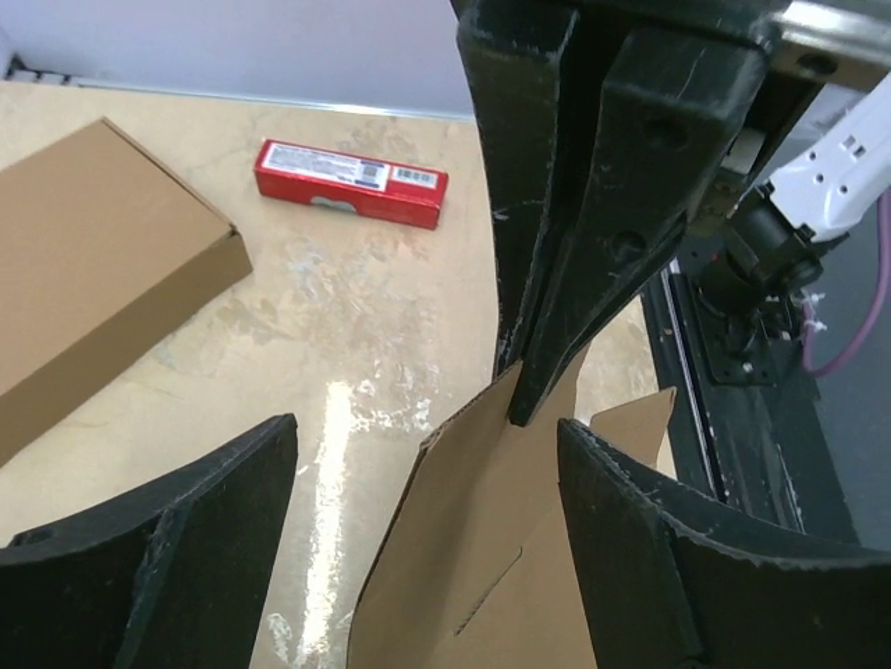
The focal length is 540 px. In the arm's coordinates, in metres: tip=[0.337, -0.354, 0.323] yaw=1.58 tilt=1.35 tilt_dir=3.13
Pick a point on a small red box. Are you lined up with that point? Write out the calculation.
Small red box: pixel (304, 174)
Going straight down, the gripper lands at: (401, 563)
Offset right in the picture ≈ -0.111 m
Offset up in the picture ≈ 0.345 m
Picture right, in the arm's axes = (cos(yaw), sin(yaw)) = (cos(1.58), sin(1.58)) = (-0.009, 1.000)
Picture up, in the arm's axes = (-sin(yaw), cos(yaw)) = (-1.000, -0.009)
Move = offset right × picture right + offset up × picture up = -0.111 × (-0.009, 1.000) + 0.345 × (-1.000, -0.009) = (-0.344, -0.114) m
Goal = tip + move = (0.337, -0.354) + (-0.344, -0.114) = (-0.007, -0.468) m
Length of the move = √((-0.344)² + (-0.114)²) = 0.362 m
Lined up (within 0.02 m)? 0.362 ≥ 0.02, so no
